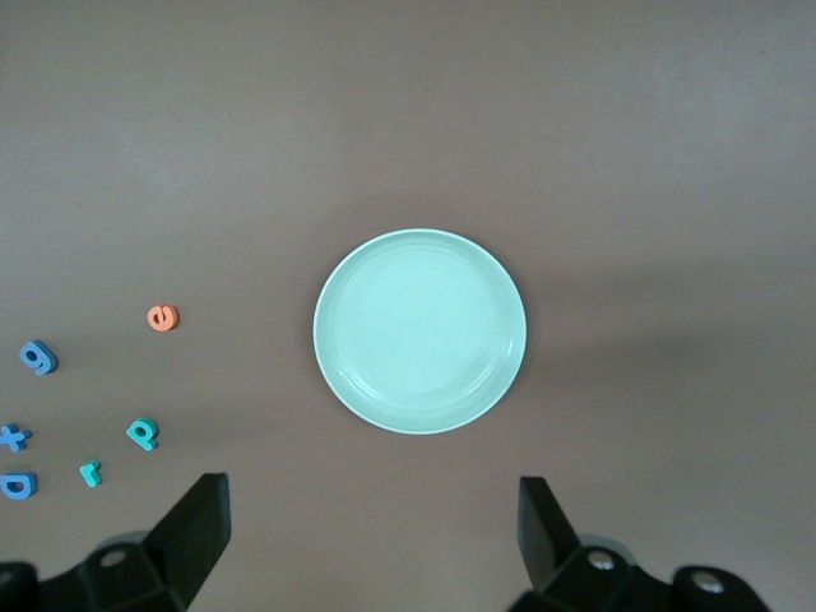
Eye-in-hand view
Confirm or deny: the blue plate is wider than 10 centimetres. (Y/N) Y
